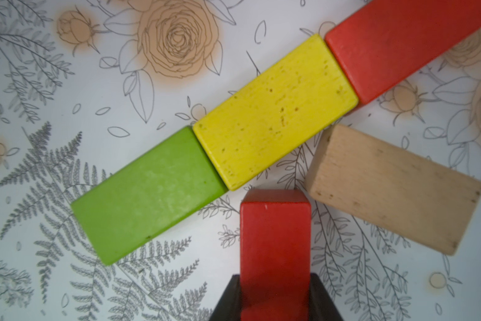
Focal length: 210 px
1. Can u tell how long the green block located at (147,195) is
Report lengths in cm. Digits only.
6.1
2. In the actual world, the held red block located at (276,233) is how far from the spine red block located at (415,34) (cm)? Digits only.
8.7
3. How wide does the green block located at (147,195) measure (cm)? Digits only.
3.0
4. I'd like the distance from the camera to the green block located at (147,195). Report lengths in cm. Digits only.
8.6
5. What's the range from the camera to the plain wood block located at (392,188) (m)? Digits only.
0.081
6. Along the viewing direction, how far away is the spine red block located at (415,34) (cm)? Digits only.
7.7
